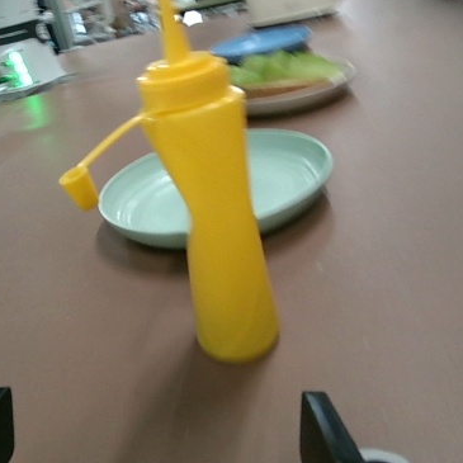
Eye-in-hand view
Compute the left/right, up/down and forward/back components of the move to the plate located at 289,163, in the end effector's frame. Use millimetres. Right: 100mm, then up: 80mm, then forward: 290mm.
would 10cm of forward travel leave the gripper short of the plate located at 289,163 Yes.
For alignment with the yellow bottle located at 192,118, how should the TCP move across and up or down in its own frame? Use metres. Right: 0.011m, then up: 0.096m.
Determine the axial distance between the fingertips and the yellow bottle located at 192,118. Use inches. 1.6in.
